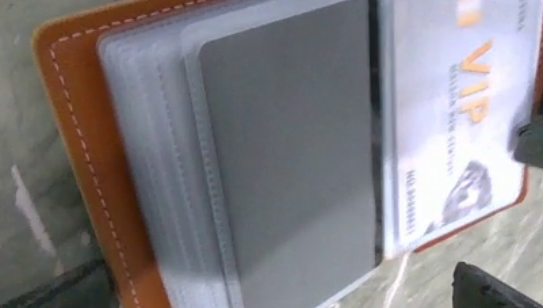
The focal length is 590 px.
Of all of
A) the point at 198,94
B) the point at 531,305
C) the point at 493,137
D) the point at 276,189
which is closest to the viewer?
the point at 531,305

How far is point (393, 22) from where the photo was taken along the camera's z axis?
0.505 feet

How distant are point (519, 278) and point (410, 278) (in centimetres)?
8.0

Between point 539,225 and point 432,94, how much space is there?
12.7 cm

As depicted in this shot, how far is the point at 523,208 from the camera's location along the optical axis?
0.248m

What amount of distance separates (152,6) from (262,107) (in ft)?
0.106

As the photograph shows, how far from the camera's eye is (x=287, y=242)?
0.154 metres

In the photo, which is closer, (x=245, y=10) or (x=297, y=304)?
(x=245, y=10)

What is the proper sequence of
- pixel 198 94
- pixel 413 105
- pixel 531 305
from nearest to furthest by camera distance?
pixel 531 305, pixel 198 94, pixel 413 105

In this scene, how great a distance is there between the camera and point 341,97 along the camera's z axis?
0.493ft

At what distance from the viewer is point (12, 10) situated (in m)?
0.123

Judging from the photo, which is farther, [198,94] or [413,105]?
[413,105]

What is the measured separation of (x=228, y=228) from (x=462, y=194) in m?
0.093

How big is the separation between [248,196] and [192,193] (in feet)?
0.049

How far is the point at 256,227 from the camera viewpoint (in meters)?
0.146

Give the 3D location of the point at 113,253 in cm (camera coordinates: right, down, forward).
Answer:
(-3.8, 2.4, 14.3)

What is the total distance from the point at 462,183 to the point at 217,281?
3.70 inches

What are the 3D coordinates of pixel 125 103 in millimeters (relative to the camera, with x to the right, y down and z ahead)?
(-30, -10, 125)

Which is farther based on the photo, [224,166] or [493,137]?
[493,137]

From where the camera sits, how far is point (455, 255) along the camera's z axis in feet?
0.768

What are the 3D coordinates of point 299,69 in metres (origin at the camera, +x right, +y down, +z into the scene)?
(0.007, -0.019, 0.139)

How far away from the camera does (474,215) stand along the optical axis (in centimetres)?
20.3

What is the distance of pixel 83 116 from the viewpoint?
0.128 meters
